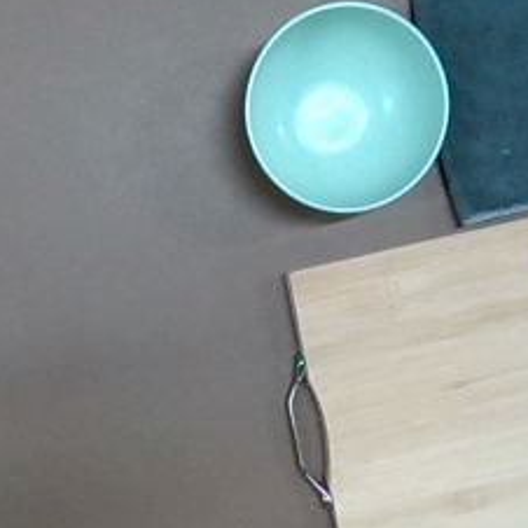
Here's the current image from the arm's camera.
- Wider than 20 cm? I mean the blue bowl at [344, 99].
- No.
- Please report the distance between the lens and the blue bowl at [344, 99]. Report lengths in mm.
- 621 mm.
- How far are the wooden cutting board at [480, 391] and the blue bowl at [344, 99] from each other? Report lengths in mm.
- 230 mm.
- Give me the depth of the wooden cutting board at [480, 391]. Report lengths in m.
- 0.652 m.
